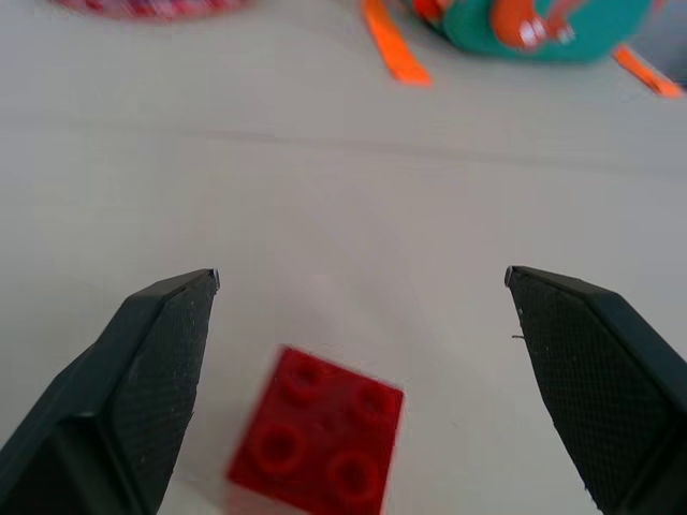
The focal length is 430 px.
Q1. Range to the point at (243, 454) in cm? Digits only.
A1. 9.5

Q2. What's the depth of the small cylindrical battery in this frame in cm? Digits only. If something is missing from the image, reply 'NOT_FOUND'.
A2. NOT_FOUND

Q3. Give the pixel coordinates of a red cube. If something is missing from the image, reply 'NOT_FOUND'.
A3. (317, 446)

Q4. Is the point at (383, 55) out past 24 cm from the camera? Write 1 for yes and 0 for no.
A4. 1

